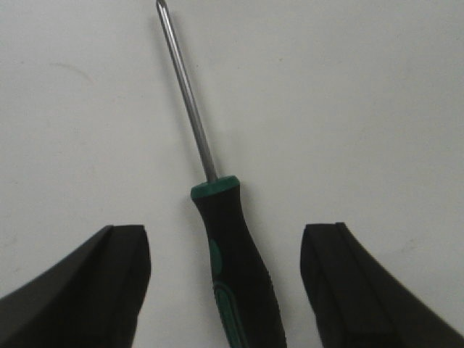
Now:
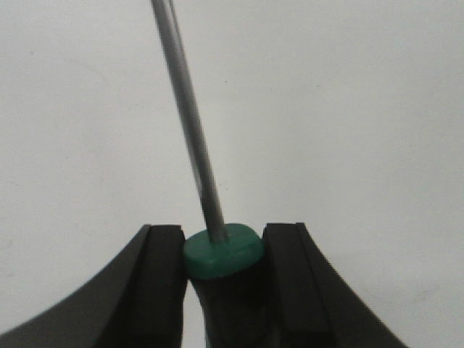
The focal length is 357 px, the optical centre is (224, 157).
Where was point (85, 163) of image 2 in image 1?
[79, 160]
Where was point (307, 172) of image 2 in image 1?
[283, 143]
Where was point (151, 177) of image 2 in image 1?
[140, 165]
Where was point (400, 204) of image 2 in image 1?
[374, 162]
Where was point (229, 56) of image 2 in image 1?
[198, 47]
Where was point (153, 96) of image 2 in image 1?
[134, 92]
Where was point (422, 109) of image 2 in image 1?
[381, 72]
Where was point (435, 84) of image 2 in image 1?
[389, 47]
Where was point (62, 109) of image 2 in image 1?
[54, 113]
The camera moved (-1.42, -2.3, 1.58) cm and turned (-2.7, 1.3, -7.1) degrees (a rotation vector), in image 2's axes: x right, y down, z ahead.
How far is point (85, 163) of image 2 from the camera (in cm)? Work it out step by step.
In image 1: (79, 160)
Lens distortion: small
Corrected for the turn = (79, 160) rotated by (2.7, -1.3, 7.1) degrees = (71, 124)
Disparity in y = 124 - 163 = -39 px
Pixels from centre = 124 - 157 = -33 px
Depth = (focal length × move down - pixels from centre × move ahead) / disparity = (357 × (-2.3) - (-33) × 1.58) / (-39) = (-821.1 - (-52.14)) / (-39) = -768.96 / (-39) = 19.7 cm
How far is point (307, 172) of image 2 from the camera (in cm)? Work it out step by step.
In image 1: (283, 143)
Lens distortion: small
Corrected for the turn = (283, 143) rotated by (2.7, -1.3, 7.1) degrees = (277, 133)
Disparity in y = 133 - 172 = -39 px
Pixels from centre = 133 - 157 = -24 px
Depth = (focal length × move down - pixels from centre × move ahead) / disparity = (357 × (-2.3) - (-24) × 1.58) / (-39) = (-821.1 - (-37.92)) / (-39) = -783.18 / (-39) = 20.1 cm
